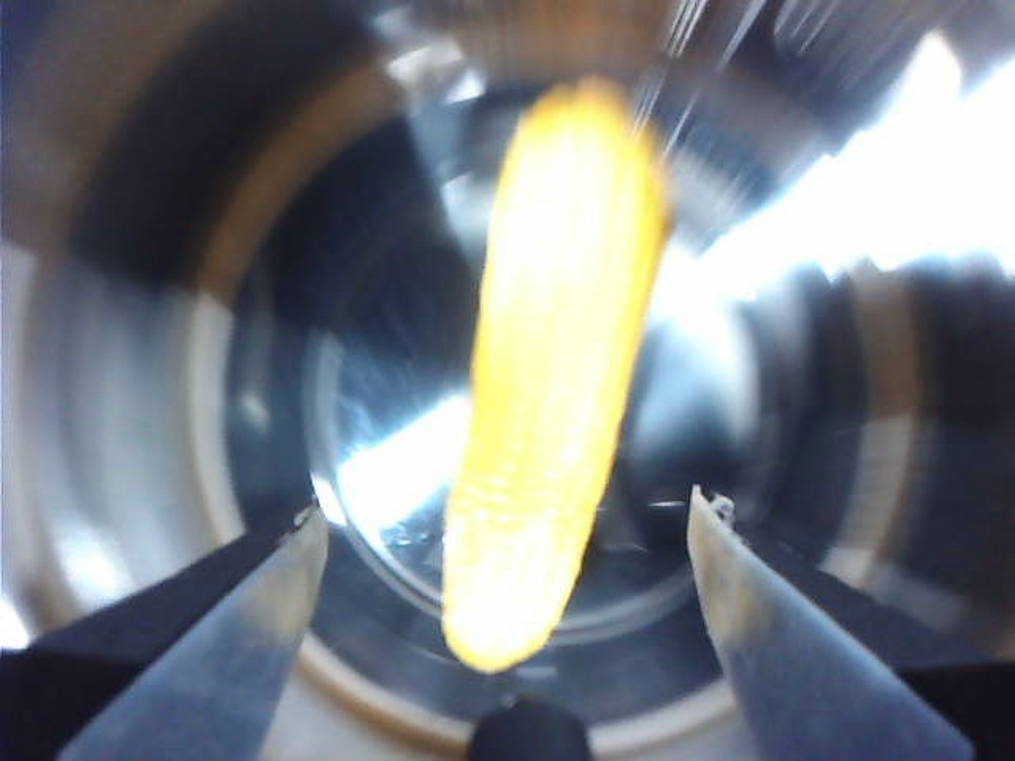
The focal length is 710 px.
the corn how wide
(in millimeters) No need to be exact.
39 millimetres.
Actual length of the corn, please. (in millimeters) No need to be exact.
151 millimetres.
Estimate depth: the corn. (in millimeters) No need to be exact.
163 millimetres.
